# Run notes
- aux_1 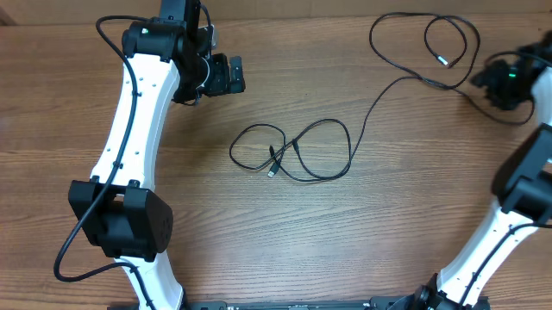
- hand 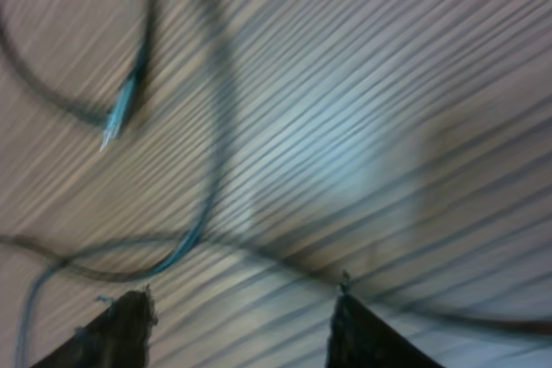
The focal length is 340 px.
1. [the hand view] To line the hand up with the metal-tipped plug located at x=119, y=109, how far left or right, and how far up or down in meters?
0.066 m left / 0.035 m up
